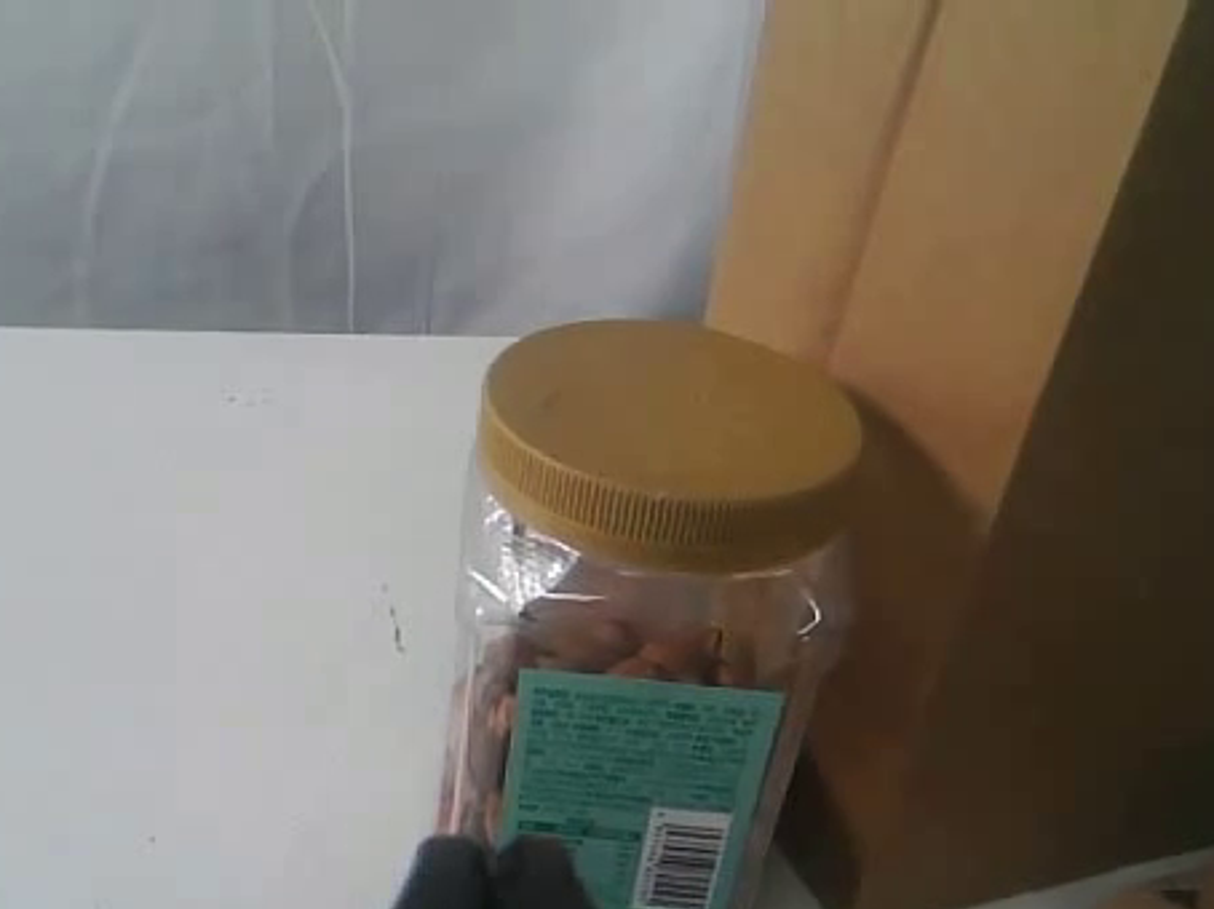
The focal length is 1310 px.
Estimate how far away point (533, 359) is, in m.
0.297
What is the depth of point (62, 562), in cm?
51.1
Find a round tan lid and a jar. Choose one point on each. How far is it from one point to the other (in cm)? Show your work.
Round tan lid: pixel (651, 442), depth ≈ 26.9 cm
Jar: pixel (651, 586), depth ≈ 27.3 cm
Gap in the image plane ≈ 3.0 cm
Depth gap = 27.3 - 26.9 = 0.4 cm
Total distance = √(gap in the image plane² + depth gap²) = √(3.0² + 0.4²) = 3.0 cm
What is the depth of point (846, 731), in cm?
35.8
